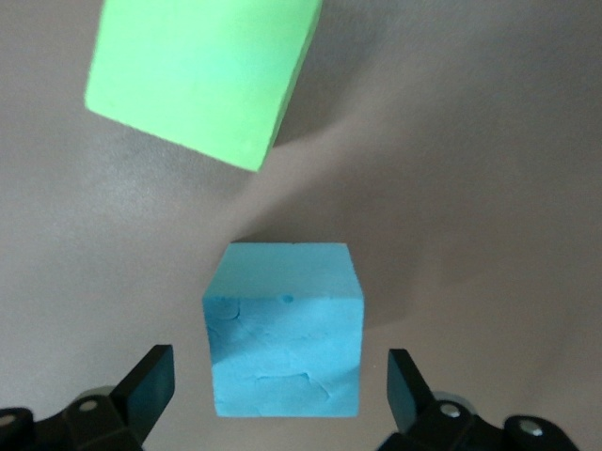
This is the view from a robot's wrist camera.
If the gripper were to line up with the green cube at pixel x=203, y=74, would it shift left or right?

It's left for the green cube at pixel x=203, y=74.

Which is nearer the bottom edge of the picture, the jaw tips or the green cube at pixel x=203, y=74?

The jaw tips are nearer the bottom of the picture than the green cube at pixel x=203, y=74.

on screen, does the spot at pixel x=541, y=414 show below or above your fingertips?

In the image, the spot at pixel x=541, y=414 is below the fingertips.

